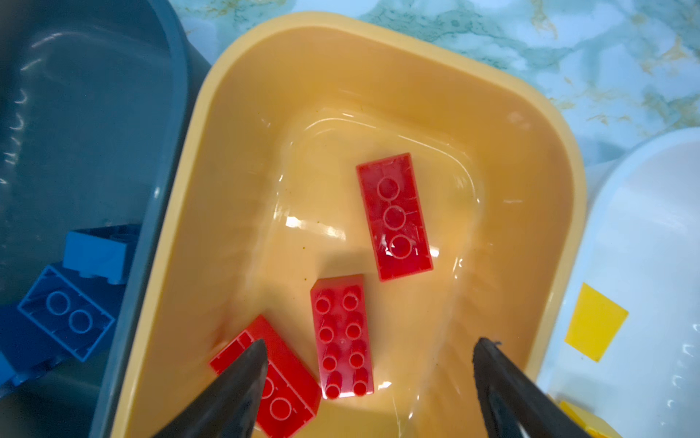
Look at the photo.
- Work out how much the end effector should move sideways and vertically to point at the orange-yellow container at column 326, row 93. Use m. A rough figure will do. Answer in JSON. Count right and down as positive.
- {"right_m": -0.02, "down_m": -0.08}
- Work out how much the end effector should move sideways and vertically to point at the teal container at column 103, row 70. Use m. A rough figure will do. Answer in JSON. Use signs: + is right and down.
- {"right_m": -0.17, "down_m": -0.09}
- With 0.06 m more along my pointing direction, would I still be short of the orange-yellow container at column 326, row 93? Answer in JSON.
- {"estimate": true}
- How far ahead, along the approach direction, is the teal container at column 103, row 70 from the gripper fingers, in m? A rough figure will do. Answer in JSON.
- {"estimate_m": 0.12}
